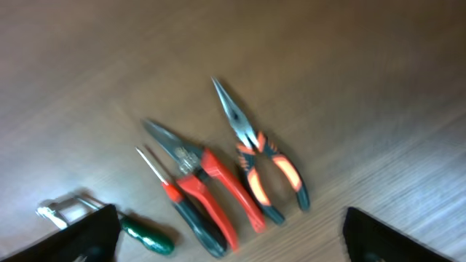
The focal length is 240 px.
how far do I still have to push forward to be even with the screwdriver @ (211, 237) The screwdriver @ (211, 237): 10.3 centimetres.
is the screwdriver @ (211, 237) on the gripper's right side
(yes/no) No
